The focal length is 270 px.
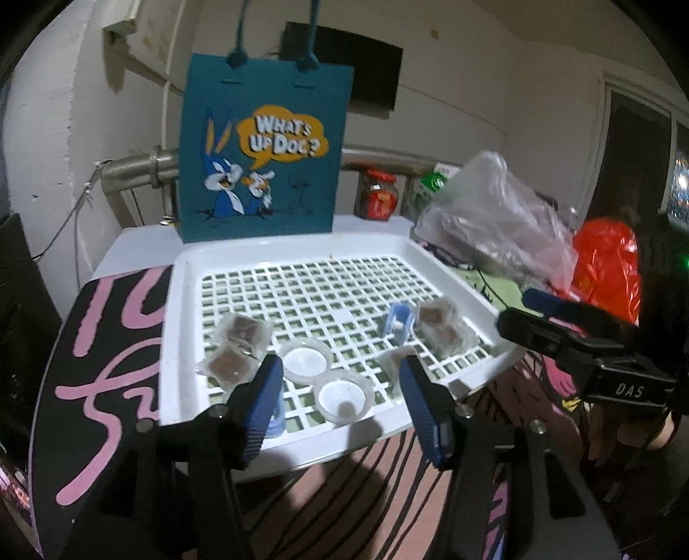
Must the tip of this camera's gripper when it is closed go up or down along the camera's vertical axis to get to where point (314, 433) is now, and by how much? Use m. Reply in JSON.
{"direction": "down", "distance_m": 0.057}

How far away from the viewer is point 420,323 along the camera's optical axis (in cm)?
23.4

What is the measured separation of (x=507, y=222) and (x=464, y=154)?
195.4 cm

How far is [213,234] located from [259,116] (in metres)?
0.198

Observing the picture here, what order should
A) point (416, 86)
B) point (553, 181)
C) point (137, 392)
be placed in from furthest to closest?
1. point (553, 181)
2. point (416, 86)
3. point (137, 392)

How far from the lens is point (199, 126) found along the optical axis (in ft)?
0.915

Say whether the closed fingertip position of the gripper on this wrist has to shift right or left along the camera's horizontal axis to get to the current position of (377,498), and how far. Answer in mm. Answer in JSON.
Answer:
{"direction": "right", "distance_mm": 23}

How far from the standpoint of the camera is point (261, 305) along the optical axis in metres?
0.248

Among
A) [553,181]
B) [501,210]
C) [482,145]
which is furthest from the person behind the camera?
[482,145]

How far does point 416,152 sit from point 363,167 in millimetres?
1485

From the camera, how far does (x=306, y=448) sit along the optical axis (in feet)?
0.396

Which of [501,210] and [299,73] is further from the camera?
[501,210]

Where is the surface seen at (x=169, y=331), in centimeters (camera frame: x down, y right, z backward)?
(3.0, -13.0, -16.9)

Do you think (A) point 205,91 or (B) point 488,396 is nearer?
(B) point 488,396

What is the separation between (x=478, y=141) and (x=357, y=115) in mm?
1196

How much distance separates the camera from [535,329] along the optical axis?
4.45 inches

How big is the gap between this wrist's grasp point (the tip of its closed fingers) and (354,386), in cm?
6.8

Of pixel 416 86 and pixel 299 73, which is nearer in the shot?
pixel 299 73

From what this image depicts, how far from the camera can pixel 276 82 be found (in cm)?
29.6

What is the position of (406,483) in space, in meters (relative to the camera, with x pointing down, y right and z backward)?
(0.128, 0.043, -0.138)

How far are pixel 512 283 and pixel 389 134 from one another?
1.563m

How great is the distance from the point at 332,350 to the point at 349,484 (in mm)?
110

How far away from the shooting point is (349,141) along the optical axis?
1487 millimetres

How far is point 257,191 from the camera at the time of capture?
0.378 metres

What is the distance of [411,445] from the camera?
0.163m

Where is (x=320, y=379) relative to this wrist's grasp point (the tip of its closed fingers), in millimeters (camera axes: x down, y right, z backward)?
(30, -15, -56)

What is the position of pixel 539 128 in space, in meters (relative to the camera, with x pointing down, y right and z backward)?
(-1.457, 1.770, -1.517)
